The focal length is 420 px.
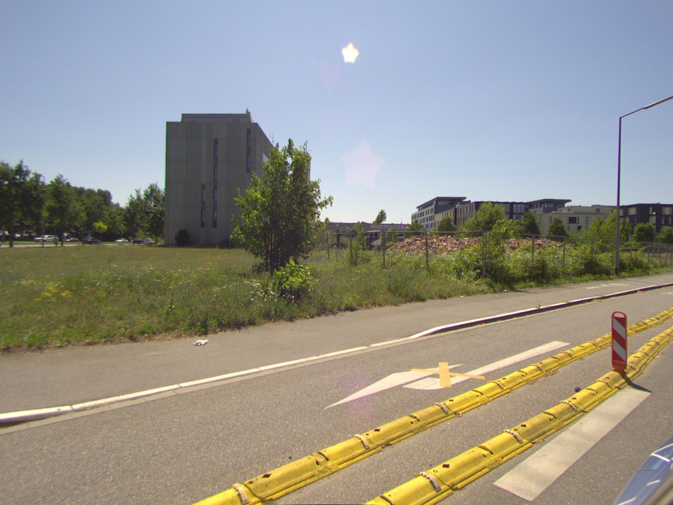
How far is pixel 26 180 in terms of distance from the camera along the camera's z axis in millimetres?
51180

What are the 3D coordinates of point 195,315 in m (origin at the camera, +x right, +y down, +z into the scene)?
(-2.42, 1.04, 7.15)

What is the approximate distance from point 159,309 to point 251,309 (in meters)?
1.75

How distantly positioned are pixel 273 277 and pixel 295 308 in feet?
4.50

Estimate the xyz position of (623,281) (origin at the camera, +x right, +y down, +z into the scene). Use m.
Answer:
(13.11, 1.27, 19.33)

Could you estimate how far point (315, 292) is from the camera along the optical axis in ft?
29.8

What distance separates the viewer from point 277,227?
17.6 metres

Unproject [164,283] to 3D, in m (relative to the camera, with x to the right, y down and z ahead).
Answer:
(-4.59, 0.78, 11.09)

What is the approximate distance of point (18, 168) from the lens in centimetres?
5016

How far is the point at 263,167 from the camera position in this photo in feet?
54.7

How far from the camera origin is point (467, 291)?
12.6 meters

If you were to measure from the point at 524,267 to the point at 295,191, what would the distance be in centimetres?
929

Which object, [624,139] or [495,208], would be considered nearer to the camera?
[624,139]

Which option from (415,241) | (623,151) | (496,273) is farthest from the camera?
(415,241)

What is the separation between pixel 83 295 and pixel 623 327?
10702 millimetres

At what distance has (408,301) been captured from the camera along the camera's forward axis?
35.0ft

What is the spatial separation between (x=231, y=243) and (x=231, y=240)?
11 centimetres

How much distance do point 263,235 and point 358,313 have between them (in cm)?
833

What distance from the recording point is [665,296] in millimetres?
14492

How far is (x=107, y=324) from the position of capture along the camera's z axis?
6649 mm

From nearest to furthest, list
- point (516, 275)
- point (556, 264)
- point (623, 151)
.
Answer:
point (516, 275) < point (556, 264) < point (623, 151)

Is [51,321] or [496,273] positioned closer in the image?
[51,321]

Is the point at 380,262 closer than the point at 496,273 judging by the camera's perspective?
No
